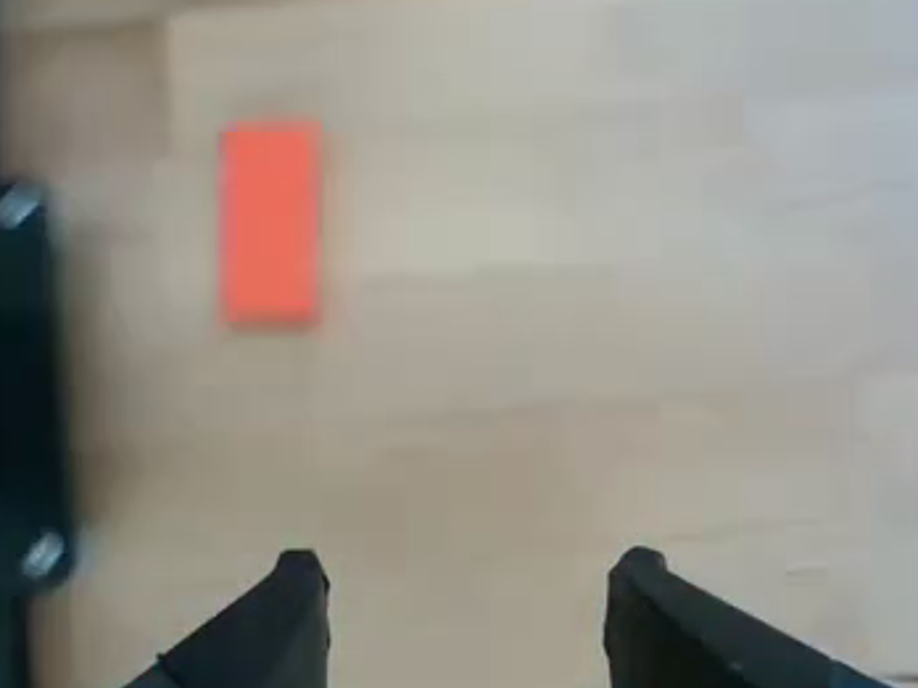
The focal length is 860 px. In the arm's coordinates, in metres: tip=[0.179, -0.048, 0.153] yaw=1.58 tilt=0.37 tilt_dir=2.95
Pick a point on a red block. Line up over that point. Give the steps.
Red block: pixel (273, 217)
Going straight down, the gripper lands at: (365, 514)
Error right in the image ~ -0.029 m
Error up in the image ~ 0.093 m
Image right, in the arm's axes = (cos(yaw), sin(yaw)) = (cos(1.58), sin(1.58)) = (-0.009, 1.000)
Image up, in the arm's axes = (-sin(yaw), cos(yaw)) = (-1.000, -0.009)
Move = error right * image right + error up * image up = -0.029 * (-0.009, 1.000) + 0.093 * (-1.000, -0.009) = (-0.093, -0.030) m
Target = tip + move = (0.179, -0.048) + (-0.093, -0.030) = (0.086, -0.078) m
Distance to move = sqrt((-0.093)**2 + (-0.030)**2) = 0.098 m
Lined up already (within 0.02 m)? 0.098 >= 0.02, so no
